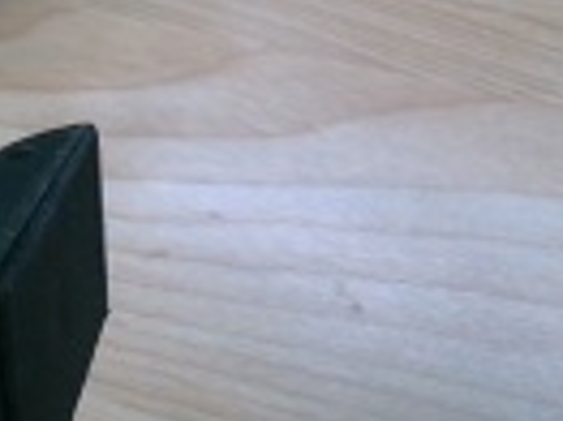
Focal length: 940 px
The spot at (165,195) and the spot at (58,208) differ in depth, and the closer of them is the spot at (58,208).
The spot at (522,307) and the spot at (113,36) differ in depth, and the closer of them is the spot at (522,307).
The spot at (406,126) has a depth from the camera of twenty centimetres.
The scene depth at the spot at (367,113) is twenty centimetres.
The spot at (247,36) has a depth from the camera of twenty-two centimetres.
